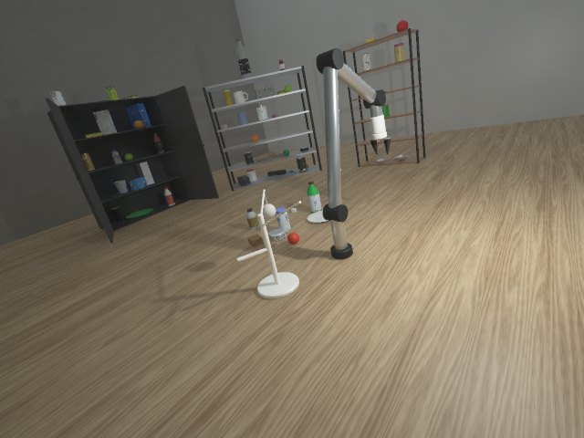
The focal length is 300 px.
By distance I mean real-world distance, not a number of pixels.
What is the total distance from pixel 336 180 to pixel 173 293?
0.778 meters

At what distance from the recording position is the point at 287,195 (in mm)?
2237

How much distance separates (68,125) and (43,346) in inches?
75.68

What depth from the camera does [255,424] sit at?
0.608 m

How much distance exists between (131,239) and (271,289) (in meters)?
1.407

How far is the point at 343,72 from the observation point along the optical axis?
1.073m

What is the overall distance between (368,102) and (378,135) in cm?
14.5

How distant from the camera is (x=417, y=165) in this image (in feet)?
7.448

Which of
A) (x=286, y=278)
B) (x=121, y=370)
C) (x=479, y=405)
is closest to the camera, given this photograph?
(x=479, y=405)

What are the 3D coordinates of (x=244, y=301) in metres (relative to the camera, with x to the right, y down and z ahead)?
(-0.166, 0.286, 1.035)

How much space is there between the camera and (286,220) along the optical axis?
1.526 m

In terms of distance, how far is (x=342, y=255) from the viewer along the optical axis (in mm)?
1157

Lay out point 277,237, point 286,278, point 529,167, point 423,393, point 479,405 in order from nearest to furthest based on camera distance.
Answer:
point 479,405, point 423,393, point 286,278, point 277,237, point 529,167

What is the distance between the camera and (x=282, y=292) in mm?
1013

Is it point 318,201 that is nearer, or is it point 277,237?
point 277,237

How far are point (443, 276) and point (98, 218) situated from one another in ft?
8.344

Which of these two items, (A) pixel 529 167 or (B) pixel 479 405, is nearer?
(B) pixel 479 405

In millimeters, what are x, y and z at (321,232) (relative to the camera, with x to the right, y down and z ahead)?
(145, 65, 1460)

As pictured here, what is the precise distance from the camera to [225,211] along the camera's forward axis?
2192 mm

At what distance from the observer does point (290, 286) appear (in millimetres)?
1034

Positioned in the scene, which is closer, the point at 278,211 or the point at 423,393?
the point at 423,393

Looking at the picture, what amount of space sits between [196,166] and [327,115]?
1.827 meters

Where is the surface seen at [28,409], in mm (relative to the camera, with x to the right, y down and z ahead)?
(-684, 494, 776)
